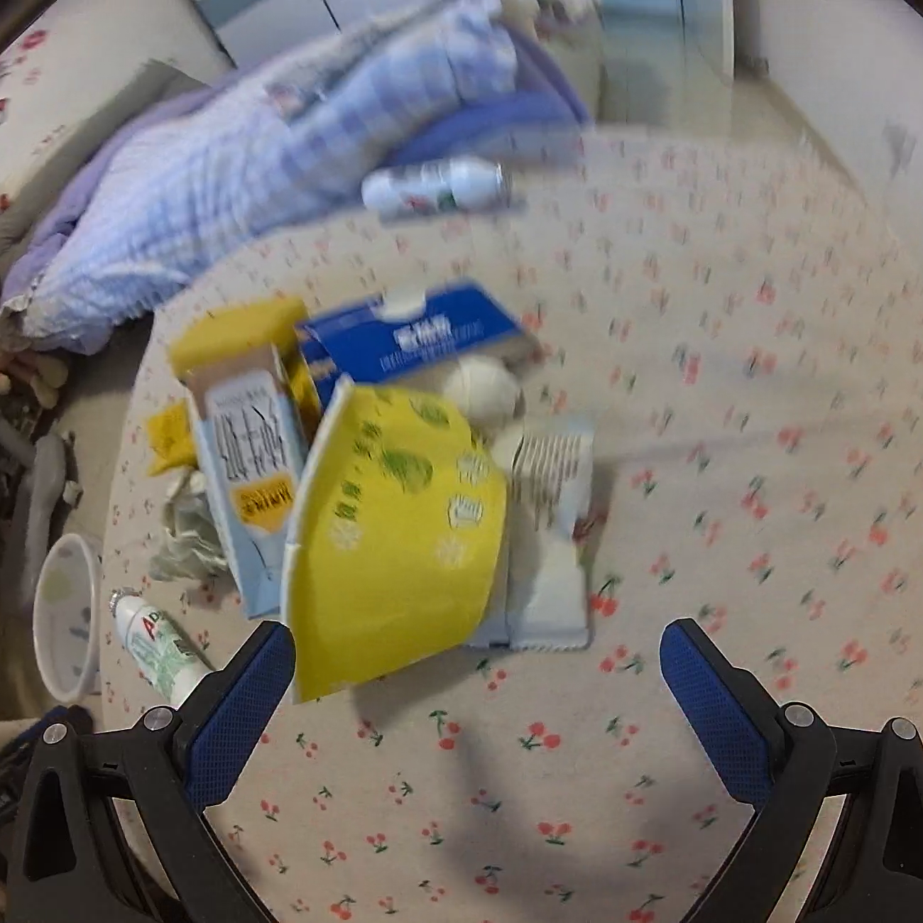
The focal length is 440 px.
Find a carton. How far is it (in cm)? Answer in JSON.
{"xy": [258, 461], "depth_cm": 17.3}
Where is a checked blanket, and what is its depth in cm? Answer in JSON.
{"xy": [250, 162], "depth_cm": 30.5}
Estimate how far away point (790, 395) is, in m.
0.18
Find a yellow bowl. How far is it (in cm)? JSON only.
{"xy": [400, 526], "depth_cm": 14.2}
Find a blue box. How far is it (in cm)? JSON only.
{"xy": [421, 333], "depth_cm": 19.4}
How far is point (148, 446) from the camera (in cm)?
29.6
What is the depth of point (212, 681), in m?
0.07
